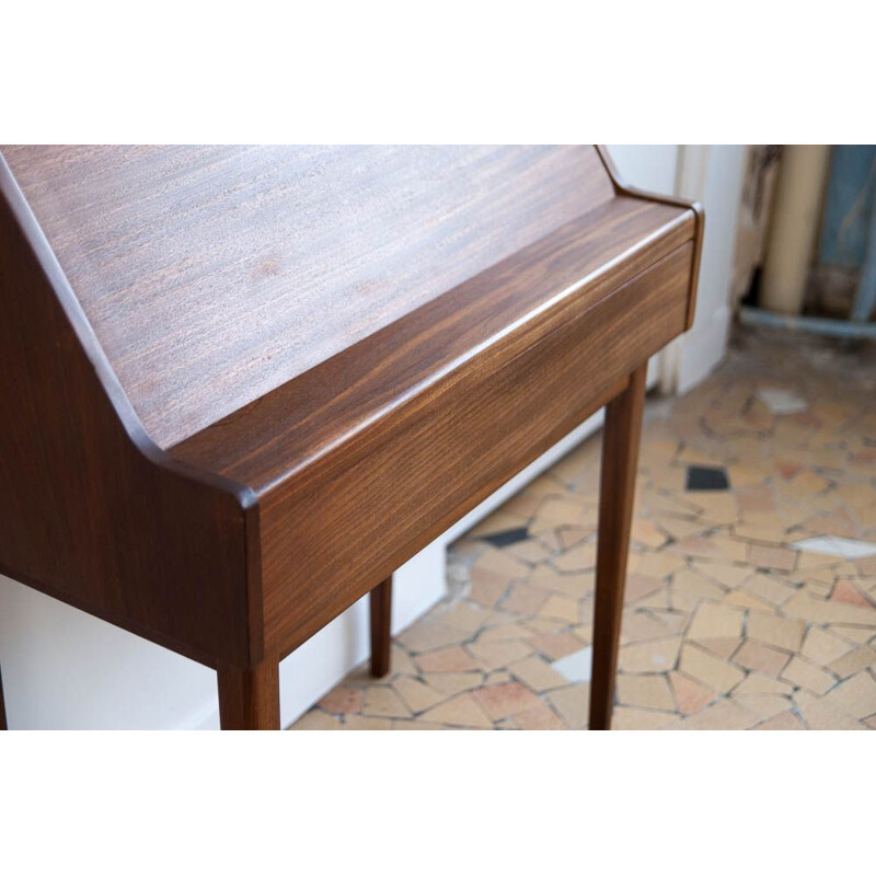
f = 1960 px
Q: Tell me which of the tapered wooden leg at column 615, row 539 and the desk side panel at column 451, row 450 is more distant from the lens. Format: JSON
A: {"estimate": "tapered wooden leg"}
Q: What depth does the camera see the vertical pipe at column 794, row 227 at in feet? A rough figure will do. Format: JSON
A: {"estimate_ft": 14}
